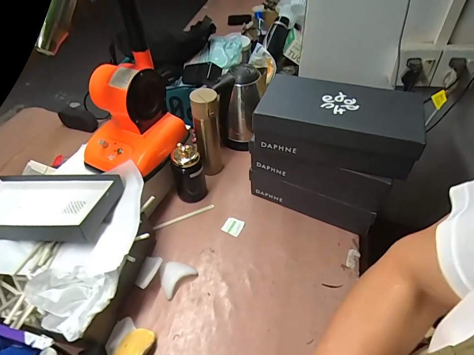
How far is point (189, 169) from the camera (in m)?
0.733
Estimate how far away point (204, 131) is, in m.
0.776
